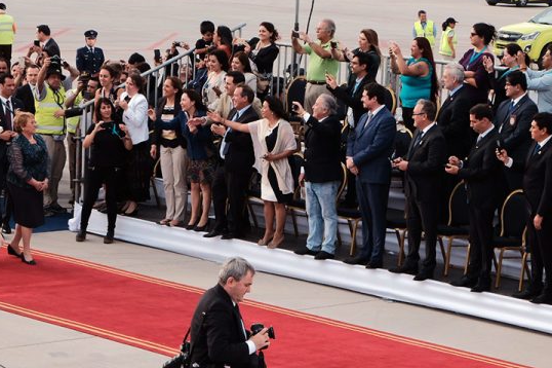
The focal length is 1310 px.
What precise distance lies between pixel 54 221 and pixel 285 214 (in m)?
3.65

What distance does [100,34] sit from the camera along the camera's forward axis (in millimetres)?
34964

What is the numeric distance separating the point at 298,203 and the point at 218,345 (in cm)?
720

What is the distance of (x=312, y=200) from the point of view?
46.7ft

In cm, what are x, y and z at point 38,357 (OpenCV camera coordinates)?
(-207, 151, 1137)

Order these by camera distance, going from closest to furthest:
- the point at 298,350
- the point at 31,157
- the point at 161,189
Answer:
the point at 298,350
the point at 31,157
the point at 161,189

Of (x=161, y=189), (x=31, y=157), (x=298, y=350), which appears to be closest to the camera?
(x=298, y=350)

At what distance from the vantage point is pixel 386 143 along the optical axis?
13.6 m

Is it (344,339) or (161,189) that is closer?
(344,339)

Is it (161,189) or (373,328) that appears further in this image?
(161,189)

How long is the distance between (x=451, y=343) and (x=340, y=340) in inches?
41.0

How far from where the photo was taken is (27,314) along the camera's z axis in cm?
1276

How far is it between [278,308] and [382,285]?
122 centimetres

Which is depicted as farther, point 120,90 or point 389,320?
point 120,90

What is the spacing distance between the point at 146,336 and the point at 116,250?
3.65 m

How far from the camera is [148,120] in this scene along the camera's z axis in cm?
1630

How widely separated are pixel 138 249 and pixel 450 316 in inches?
171

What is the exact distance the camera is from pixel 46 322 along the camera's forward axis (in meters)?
12.5

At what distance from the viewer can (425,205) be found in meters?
13.4

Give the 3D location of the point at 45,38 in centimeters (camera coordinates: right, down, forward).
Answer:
(-379, -239, 2139)

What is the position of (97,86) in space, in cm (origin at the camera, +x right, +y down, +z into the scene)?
(-234, -128, 1712)

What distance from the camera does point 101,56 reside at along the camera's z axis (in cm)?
2138

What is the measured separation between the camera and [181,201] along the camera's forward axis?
15652mm
